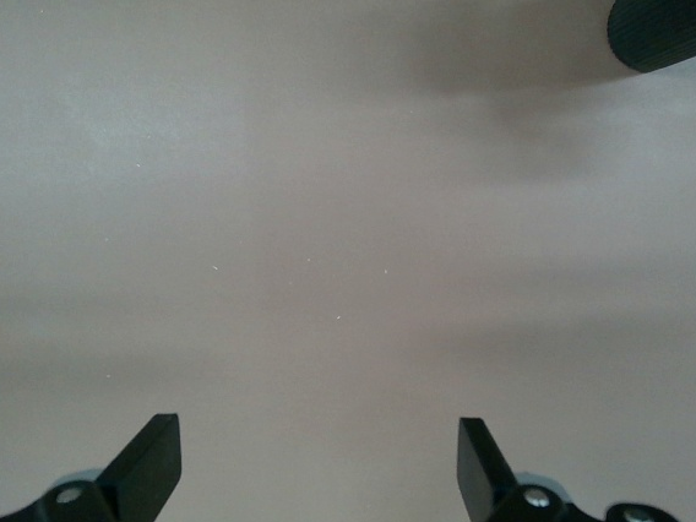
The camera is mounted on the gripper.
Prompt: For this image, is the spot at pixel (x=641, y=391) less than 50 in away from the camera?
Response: yes

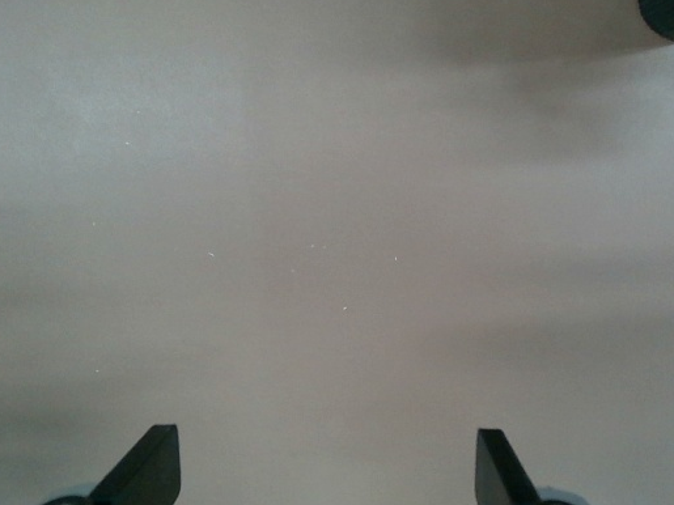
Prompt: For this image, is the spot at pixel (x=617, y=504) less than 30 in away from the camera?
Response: yes

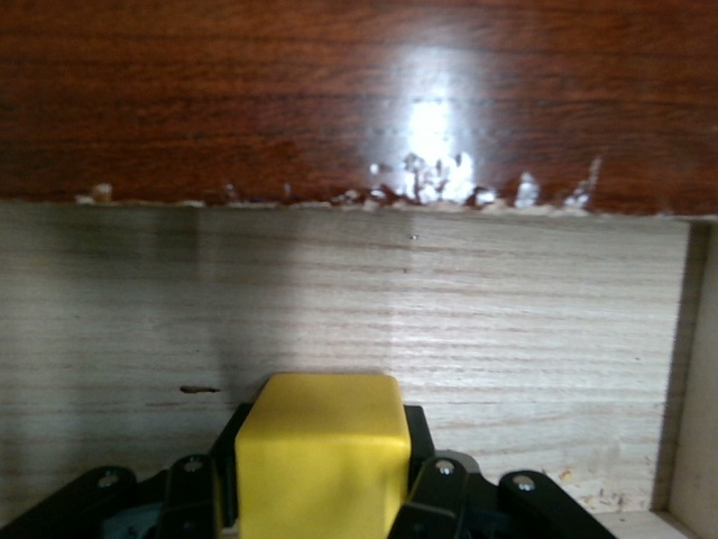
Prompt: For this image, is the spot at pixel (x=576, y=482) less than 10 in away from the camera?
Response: yes

